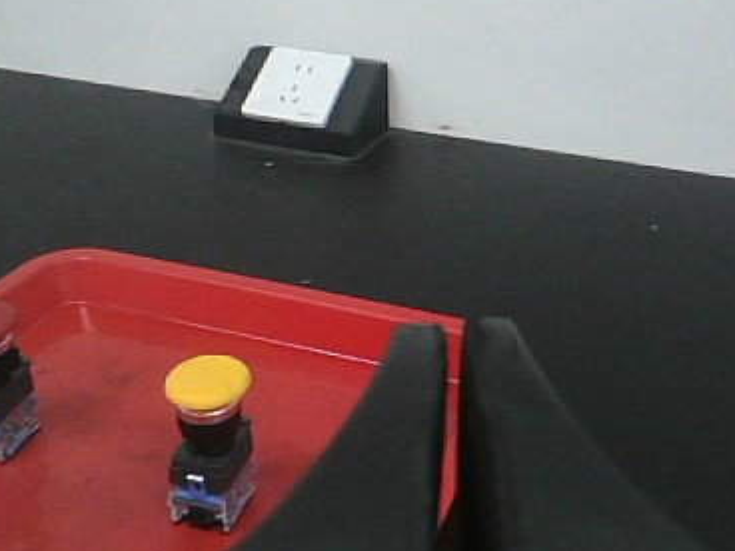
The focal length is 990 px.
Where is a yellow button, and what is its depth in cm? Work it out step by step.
Location: (202, 384)
Edges: (166, 383), (250, 383)
Size in pixels = 250 - 166 = 84 px
Physical size ≈ 3.9 cm
Depth = focal length * physical size / size in pixels = 990 * 3.9 / 84 = 46.0 cm
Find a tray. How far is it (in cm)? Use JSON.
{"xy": [60, 534], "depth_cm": 47.0}
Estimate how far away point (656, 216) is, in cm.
81.6
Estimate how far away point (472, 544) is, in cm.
10.6
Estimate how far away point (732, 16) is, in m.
0.846
